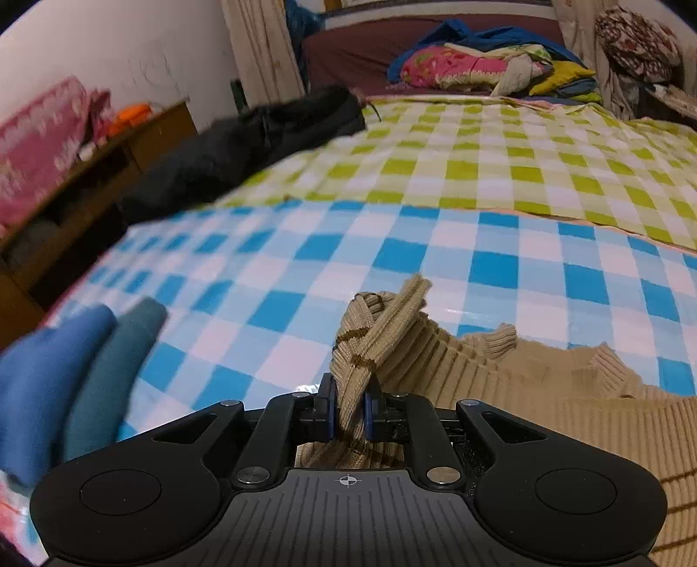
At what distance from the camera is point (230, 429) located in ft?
0.244

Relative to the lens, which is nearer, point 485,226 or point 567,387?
point 567,387

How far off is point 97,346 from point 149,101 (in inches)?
74.29

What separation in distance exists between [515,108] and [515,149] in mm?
363

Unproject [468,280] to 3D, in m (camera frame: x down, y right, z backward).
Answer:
(-0.022, 0.127, -0.333)

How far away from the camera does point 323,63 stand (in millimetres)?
1677

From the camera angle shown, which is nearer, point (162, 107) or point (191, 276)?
point (191, 276)

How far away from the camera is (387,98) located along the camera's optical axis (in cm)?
93.1

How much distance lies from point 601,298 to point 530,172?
27.9cm

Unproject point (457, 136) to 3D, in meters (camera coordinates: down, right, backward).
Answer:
(-0.348, 0.226, -0.601)

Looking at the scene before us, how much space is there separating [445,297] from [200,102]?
2.211m

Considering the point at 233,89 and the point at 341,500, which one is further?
the point at 233,89

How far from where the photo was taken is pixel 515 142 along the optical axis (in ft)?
1.789

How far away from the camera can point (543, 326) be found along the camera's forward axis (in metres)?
0.273

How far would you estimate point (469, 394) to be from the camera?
18.3 centimetres

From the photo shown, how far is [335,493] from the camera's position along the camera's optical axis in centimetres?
5.3

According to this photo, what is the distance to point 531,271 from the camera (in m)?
0.321
